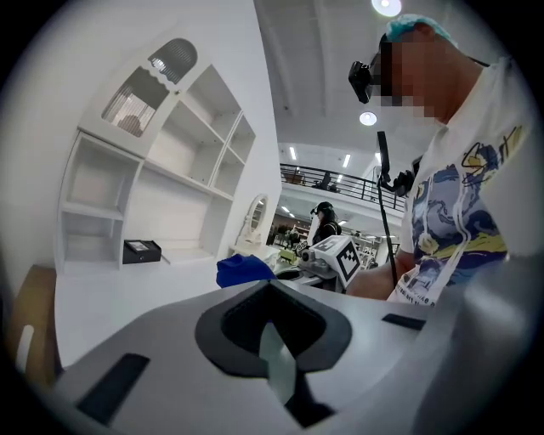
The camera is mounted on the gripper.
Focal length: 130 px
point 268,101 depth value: 1.50 m
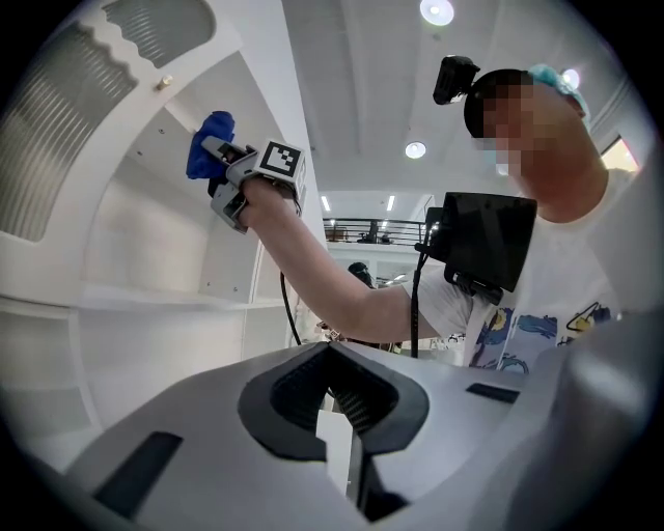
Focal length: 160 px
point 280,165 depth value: 0.21 m
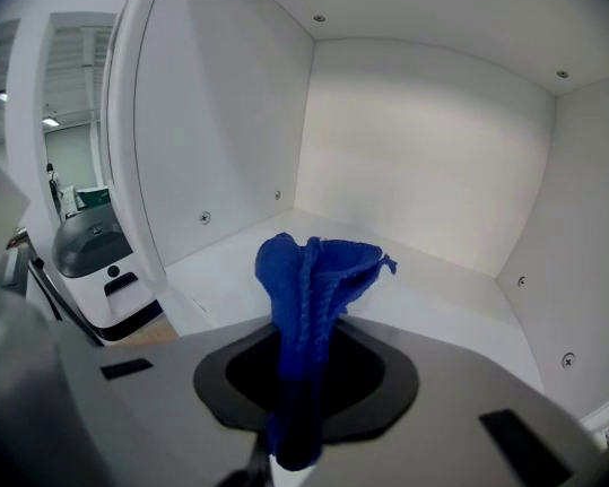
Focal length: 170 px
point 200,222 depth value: 0.17 m
